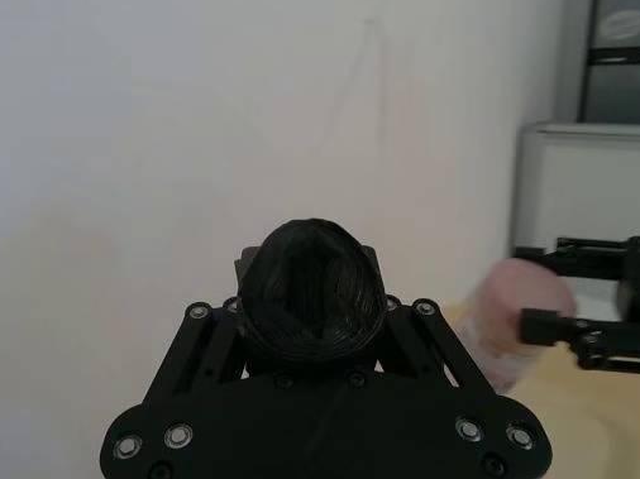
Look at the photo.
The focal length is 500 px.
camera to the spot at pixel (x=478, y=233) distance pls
70.4 cm
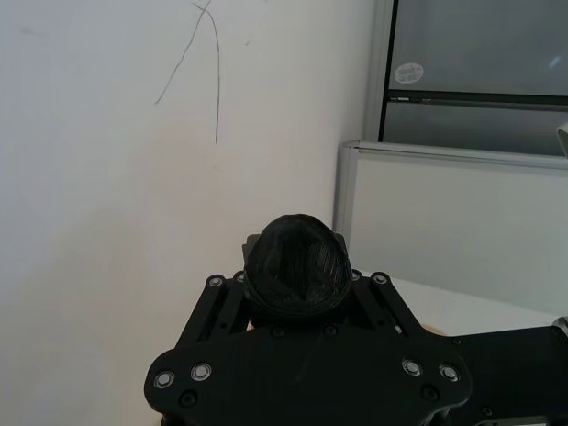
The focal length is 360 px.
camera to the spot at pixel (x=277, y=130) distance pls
44.7 cm
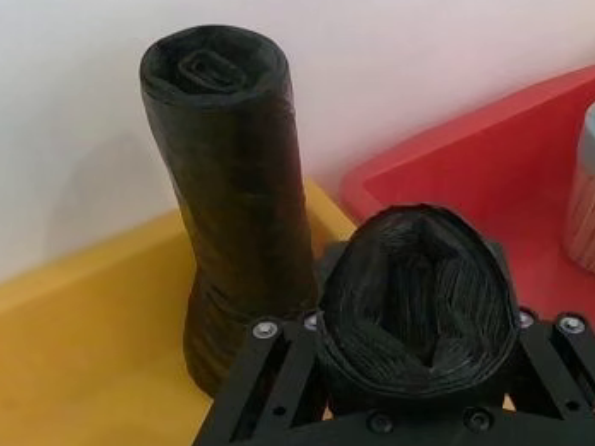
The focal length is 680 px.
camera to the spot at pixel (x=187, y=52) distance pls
21.0 cm
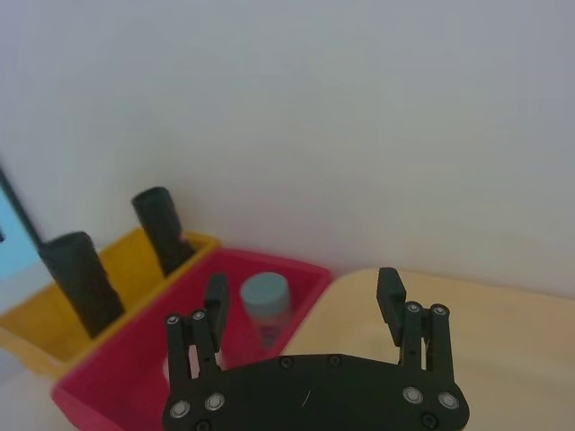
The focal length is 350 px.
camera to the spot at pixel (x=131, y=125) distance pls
49.2 cm
